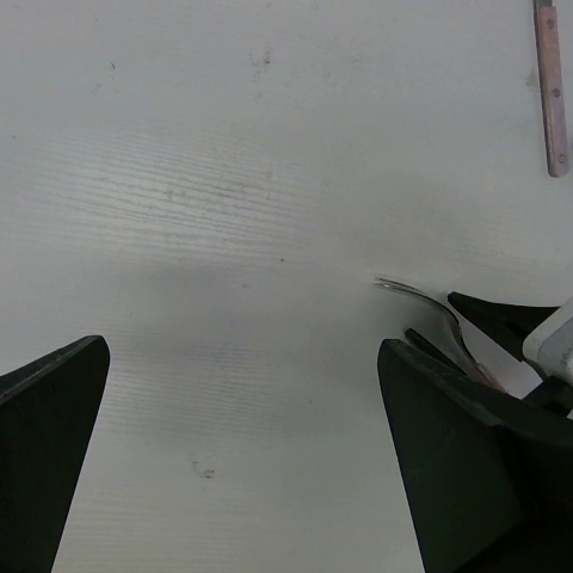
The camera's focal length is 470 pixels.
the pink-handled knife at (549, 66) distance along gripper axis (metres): 0.24
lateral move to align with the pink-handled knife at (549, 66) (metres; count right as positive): 0.21
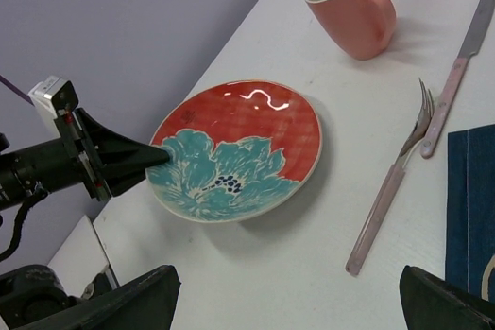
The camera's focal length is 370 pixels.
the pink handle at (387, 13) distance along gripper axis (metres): 0.35
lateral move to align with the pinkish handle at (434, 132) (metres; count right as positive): 0.14
